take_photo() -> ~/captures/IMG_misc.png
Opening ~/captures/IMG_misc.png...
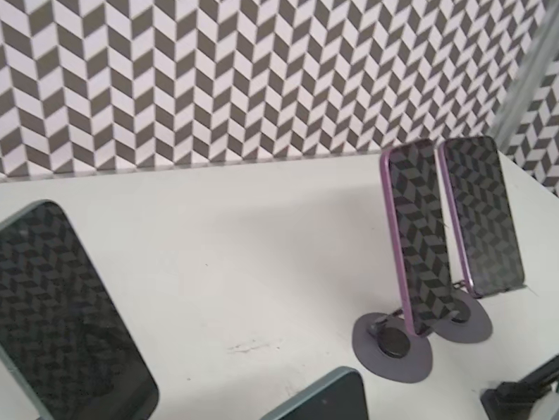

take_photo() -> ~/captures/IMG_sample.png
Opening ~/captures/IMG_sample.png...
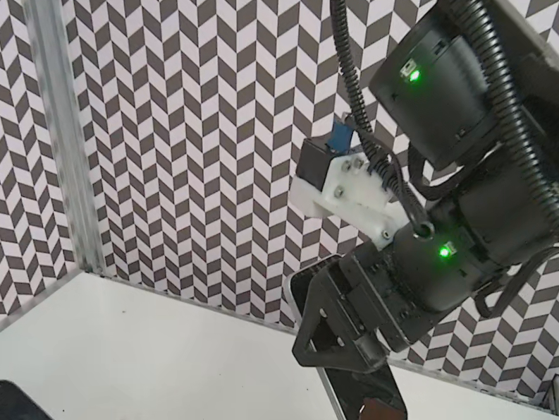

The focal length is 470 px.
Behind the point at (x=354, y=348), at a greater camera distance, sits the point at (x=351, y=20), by 273 mm.
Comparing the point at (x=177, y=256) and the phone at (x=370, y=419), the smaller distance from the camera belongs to the phone at (x=370, y=419).
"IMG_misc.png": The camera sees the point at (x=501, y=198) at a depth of 480 mm.
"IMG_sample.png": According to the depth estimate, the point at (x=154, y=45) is 642 mm from the camera.
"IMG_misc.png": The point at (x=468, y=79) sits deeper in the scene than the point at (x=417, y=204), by 422 mm.
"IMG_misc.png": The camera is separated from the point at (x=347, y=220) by 612 mm.
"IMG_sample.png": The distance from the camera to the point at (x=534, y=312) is 580 mm.
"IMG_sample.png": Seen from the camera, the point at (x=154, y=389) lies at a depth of 529 mm.
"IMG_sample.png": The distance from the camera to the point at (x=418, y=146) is 256 mm.
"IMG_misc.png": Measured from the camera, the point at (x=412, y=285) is 390 mm away.
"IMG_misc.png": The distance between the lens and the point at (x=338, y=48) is 682 mm.
